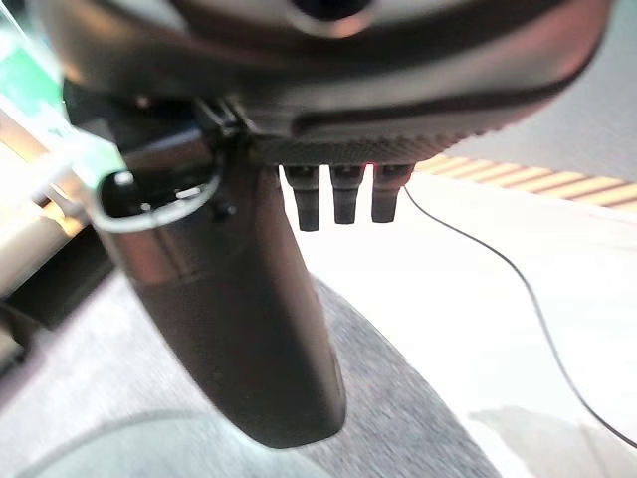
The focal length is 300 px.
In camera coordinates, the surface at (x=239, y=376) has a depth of 6 cm.
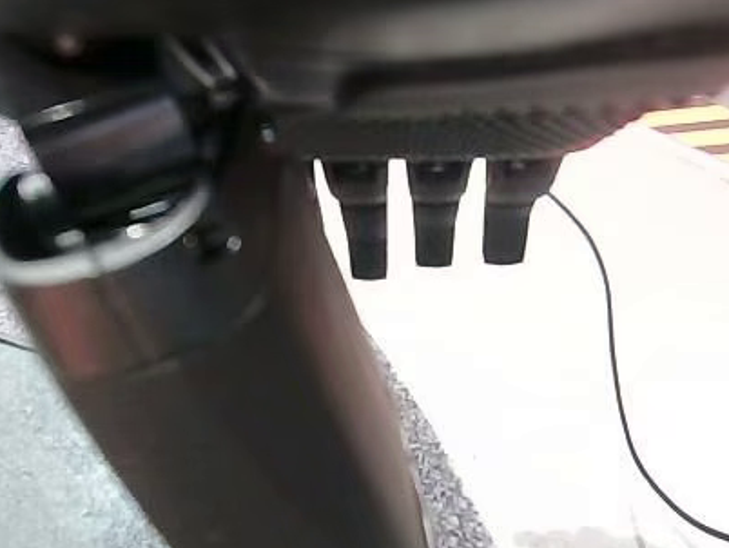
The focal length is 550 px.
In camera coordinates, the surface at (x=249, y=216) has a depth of 7 cm.
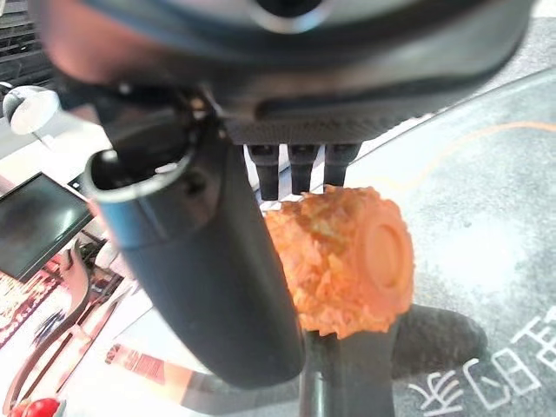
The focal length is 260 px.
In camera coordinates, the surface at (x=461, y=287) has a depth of 14 cm.
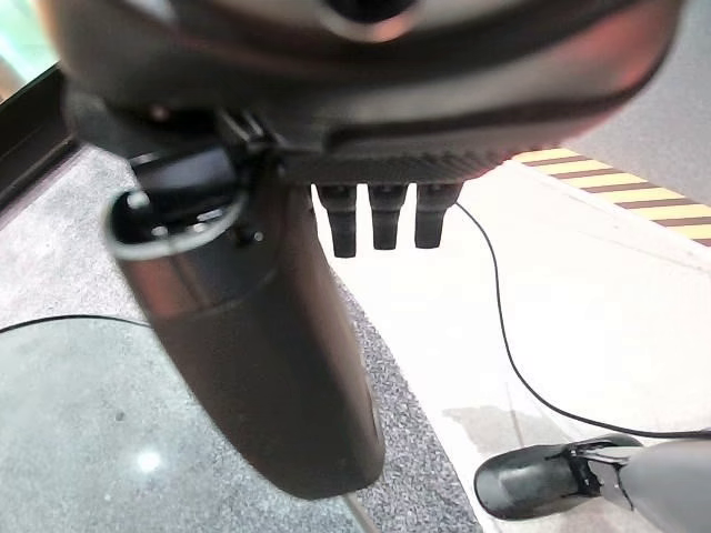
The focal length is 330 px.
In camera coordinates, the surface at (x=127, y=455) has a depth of 50 cm.
